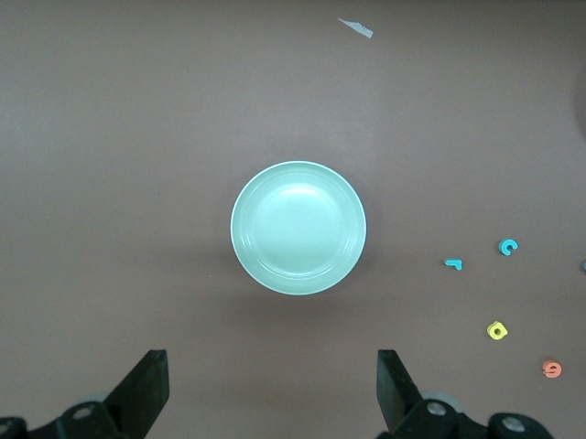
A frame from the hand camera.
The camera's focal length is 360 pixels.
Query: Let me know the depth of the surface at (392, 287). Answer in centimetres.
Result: Around 55.3 centimetres.
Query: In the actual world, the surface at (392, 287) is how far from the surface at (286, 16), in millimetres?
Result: Roughly 435 millimetres in a straight line.
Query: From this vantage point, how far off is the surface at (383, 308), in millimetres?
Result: The surface at (383, 308) sits about 557 millimetres away.
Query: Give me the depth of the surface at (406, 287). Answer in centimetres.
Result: I'd say 55.3 centimetres.
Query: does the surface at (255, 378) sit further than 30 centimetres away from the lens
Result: yes
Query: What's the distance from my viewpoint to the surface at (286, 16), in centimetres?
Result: Maybe 50.9 centimetres.
